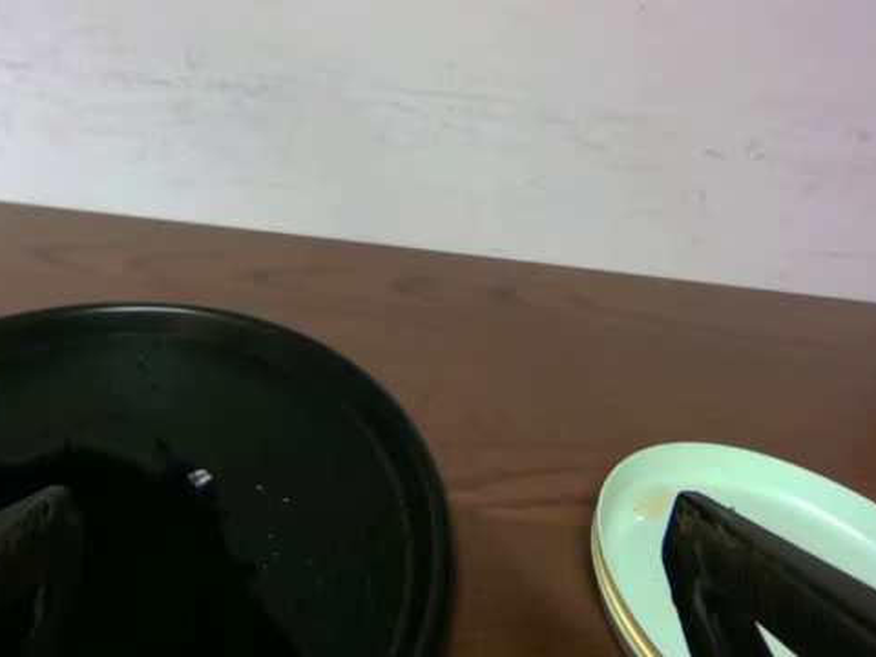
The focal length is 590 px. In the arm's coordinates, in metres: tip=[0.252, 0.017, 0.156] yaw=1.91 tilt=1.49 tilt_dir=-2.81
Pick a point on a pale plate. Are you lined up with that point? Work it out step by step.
Pale plate: at (802, 504)
Where the gripper would land if lowered straight down: below the image
Offset right in the image: about 0.249 m
Offset up in the image: about 0.170 m
Image right, in the arm's axes = (cos(yaw), sin(yaw)) = (cos(1.91), sin(1.91)) = (-0.333, 0.943)
Image up, in the arm's axes = (-sin(yaw), cos(yaw)) = (-0.943, -0.333)
Move = offset right * image right + offset up * image up = 0.249 * (-0.333, 0.943) + 0.170 * (-0.943, -0.333) = (-0.243, 0.178) m
Goal = tip + move = (0.252, 0.017) + (-0.243, 0.178) = (0.009, 0.195) m
Distance to move = sqrt((-0.243)^2 + 0.178^2) = 0.301 m
Lined up (within 0.02 m)? 0.301 >= 0.02, so no
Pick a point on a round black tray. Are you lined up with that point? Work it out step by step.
Round black tray: at (177, 391)
Where the gripper would land if lowered straight down: below the image
Offset right in the image: about -0.115 m
Offset up in the image: about 0.246 m
Image right, in the arm's axes = (cos(yaw), sin(yaw)) = (cos(1.91), sin(1.91)) = (-0.333, 0.943)
Image up, in the arm's axes = (-sin(yaw), cos(yaw)) = (-0.943, -0.333)
Move = offset right * image right + offset up * image up = -0.115 * (-0.333, 0.943) + 0.246 * (-0.943, -0.333) = (-0.194, -0.190) m
Goal = tip + move = (0.252, 0.017) + (-0.194, -0.190) = (0.058, -0.173) m
Distance to move = sqrt((-0.194)^2 + (-0.190)^2) = 0.272 m
Lined up (within 0.02 m)? 0.272 >= 0.02, so no
